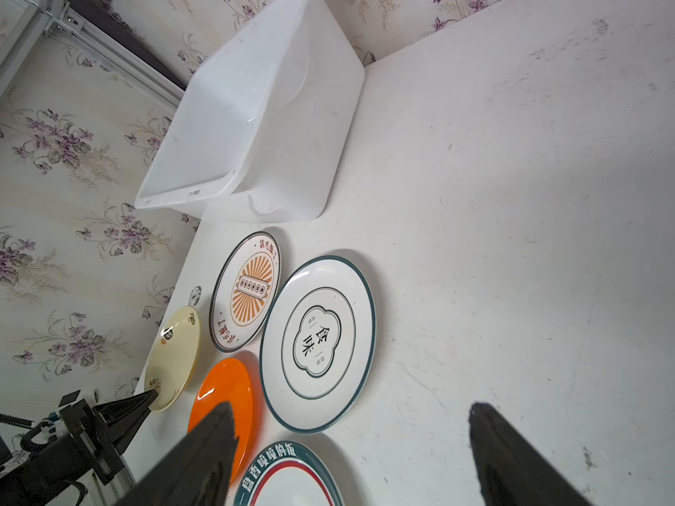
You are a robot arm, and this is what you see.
Input: For my depth test, please say which of the teal-banded plate @ [289, 489] and the orange plate @ [232, 389] is the farther object.
Output: the orange plate
Input: Please tell me the depth of the spot at pixel [286, 332] as seen from the camera. (Unit: m)
Output: 0.401 meters
Input: Camera distance of the spot at pixel [183, 57] in m?
Output: 0.700 meters
Input: So is the spot at pixel [197, 350] further from the camera than 1 meter, would you say? Answer yes or no.
Output: no
Input: The plastic bin @ [285, 161]: more than 0.18 meters from the lens or not? Answer yes or no.
Output: yes
